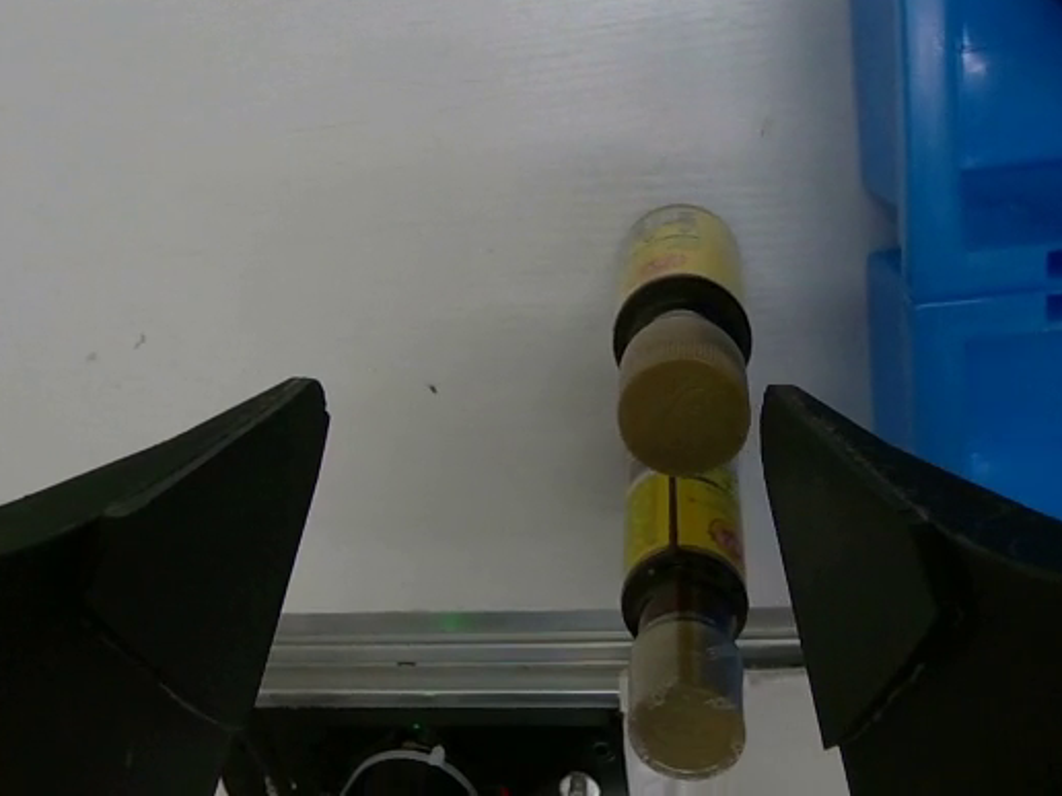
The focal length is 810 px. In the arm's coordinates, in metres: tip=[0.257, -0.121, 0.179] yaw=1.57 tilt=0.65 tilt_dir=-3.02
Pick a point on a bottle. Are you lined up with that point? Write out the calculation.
Bottle: at (680, 321)
Spot straight below the gripper: (596, 249)
Offset right in the image ≈ 0.027 m
Offset up in the image ≈ 0.006 m, ignoring height (the point only appears below the landing spot because of the viewpoint)
Image right, in the arm's axes = (cos(yaw), sin(yaw)) = (cos(1.57), sin(1.57)) = (0.001, 1.000)
Image up, in the arm's axes = (-sin(yaw), cos(yaw)) = (-1.000, 0.001)
Move = offset right * image right + offset up * image up = 0.027 * (0.001, 1.000) + 0.006 * (-1.000, 0.001) = (-0.006, 0.027) m
New position = tip + move = (0.257, -0.121) + (-0.006, 0.027) = (0.251, -0.094) m
Distance to move = sqrt((-0.006)^2 + 0.027^2) = 0.028 m
Lined up (within 0.02 m)? 0.028 >= 0.02, so no
